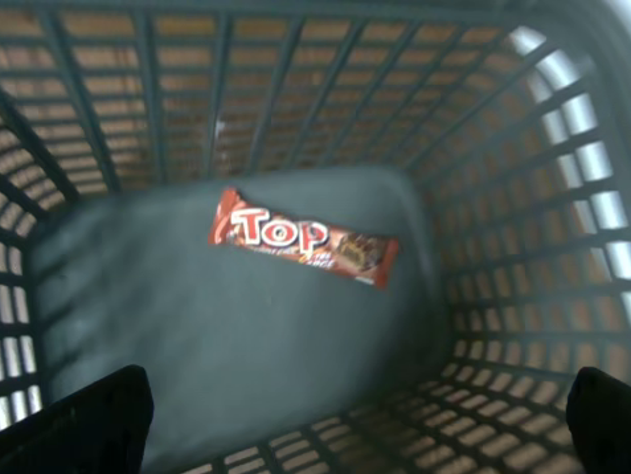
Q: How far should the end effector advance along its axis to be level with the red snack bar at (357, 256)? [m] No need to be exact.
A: Roughly 0.30 m.
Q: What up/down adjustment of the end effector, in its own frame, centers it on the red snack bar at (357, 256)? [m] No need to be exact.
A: Down by 0.13 m.
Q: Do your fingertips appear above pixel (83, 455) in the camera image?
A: Yes.
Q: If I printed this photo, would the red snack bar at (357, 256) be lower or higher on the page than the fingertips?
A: Higher.
